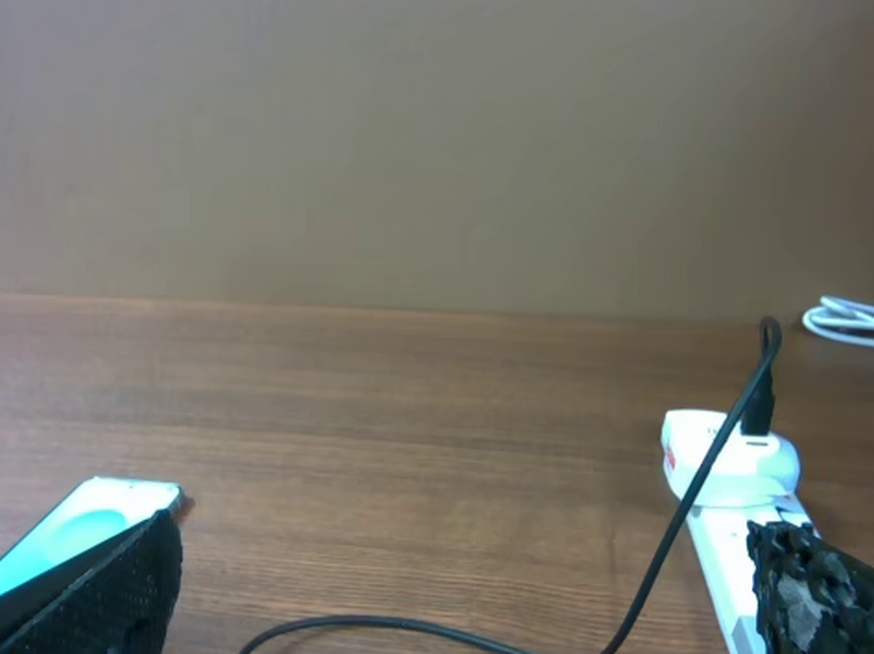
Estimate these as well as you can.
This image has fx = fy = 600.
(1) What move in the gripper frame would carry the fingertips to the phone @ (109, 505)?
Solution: You'd move 217 millimeters to the left, 172 millimeters down and 206 millimeters forward.
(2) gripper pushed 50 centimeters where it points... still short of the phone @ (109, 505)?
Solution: no
